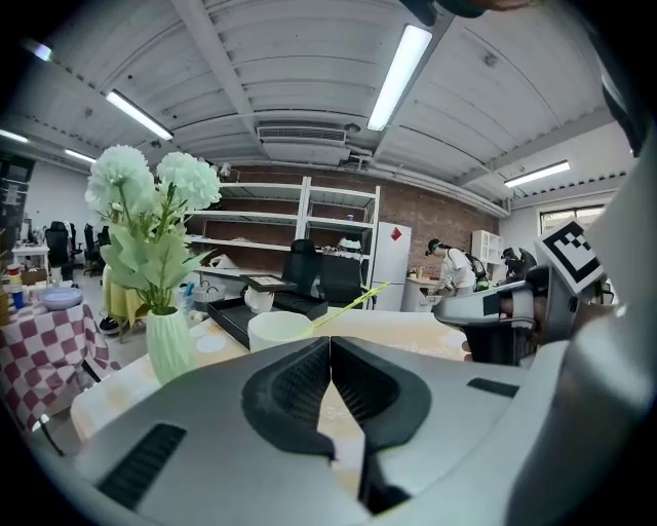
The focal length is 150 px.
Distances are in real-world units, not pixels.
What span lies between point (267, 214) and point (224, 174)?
100.1 centimetres

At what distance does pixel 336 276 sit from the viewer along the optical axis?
1.654m

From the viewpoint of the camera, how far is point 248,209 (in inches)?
97.74

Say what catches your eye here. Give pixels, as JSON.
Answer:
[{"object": "cup", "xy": [276, 330]}, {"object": "stick", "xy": [353, 303]}]

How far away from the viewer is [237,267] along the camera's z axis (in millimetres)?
2290

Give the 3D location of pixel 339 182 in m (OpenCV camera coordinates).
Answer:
(0.196, -1.404, 2.553)

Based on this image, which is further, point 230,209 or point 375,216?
point 230,209

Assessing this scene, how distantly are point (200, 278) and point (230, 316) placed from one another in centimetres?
276.4

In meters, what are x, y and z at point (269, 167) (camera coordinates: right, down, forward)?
(-1.076, -1.725, 2.492)

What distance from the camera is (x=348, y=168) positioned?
2.418 m

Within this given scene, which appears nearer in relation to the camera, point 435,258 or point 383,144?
point 383,144

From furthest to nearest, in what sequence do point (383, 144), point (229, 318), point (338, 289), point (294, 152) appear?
1. point (294, 152)
2. point (383, 144)
3. point (338, 289)
4. point (229, 318)

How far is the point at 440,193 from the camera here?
2.539m

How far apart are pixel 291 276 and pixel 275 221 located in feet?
3.706

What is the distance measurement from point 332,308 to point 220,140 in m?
3.431

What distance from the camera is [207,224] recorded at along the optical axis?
2425 millimetres

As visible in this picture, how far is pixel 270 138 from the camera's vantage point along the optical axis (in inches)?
70.68

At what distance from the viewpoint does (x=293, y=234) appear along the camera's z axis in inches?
100.10
